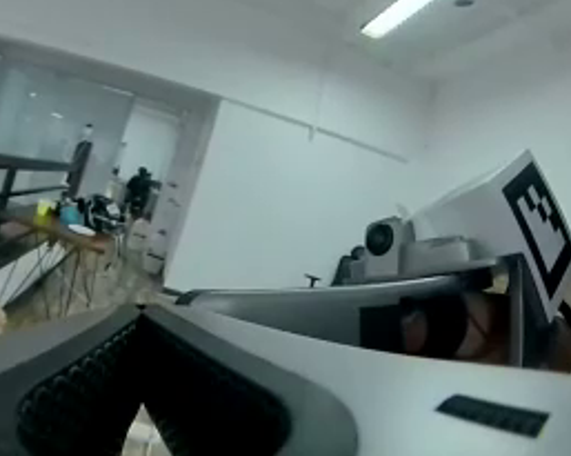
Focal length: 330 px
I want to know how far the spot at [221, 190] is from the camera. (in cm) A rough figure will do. 348 cm
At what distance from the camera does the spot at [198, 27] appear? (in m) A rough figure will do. 3.06 m
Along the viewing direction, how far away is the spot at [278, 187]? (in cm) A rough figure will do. 367 cm
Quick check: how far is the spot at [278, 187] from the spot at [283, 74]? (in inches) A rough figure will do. 48 in
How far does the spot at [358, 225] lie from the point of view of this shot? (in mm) 4039 mm
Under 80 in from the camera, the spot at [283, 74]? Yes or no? No
